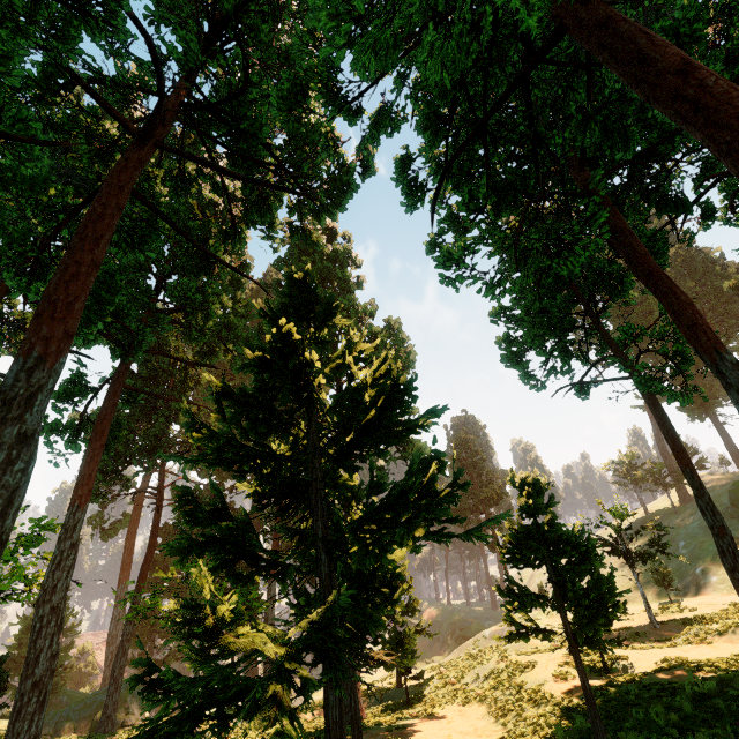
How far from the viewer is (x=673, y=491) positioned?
6969 cm

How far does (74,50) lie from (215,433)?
9.67 m

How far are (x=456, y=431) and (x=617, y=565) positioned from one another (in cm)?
3450

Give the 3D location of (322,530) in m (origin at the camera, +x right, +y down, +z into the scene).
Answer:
(-0.88, 3.03, 6.96)

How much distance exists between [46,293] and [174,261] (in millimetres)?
13793

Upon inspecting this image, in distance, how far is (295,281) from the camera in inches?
356

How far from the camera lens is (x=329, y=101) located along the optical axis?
28.0 ft

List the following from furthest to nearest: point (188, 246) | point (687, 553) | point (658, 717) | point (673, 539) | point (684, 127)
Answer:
point (673, 539) > point (687, 553) > point (188, 246) > point (658, 717) > point (684, 127)

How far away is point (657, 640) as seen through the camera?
19.4 meters

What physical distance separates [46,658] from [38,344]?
13.2 metres

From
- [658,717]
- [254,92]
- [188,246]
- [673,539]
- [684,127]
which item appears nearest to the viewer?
[684,127]

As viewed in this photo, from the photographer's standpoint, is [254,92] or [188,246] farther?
[188,246]

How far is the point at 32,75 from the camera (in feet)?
40.6

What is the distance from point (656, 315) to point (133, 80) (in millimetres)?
68129

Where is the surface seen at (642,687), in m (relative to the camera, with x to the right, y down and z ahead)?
(8.41, 9.80, 11.38)

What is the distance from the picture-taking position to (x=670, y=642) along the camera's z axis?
18.5 meters

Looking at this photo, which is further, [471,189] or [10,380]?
[471,189]

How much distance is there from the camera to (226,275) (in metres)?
25.9

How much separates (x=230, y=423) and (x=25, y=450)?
3.40 metres

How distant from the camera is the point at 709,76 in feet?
11.9

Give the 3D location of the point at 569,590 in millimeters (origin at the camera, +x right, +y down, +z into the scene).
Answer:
(5574, 6153, 10281)

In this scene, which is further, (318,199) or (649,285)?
(318,199)

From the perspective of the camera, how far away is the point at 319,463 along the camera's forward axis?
7.59 meters
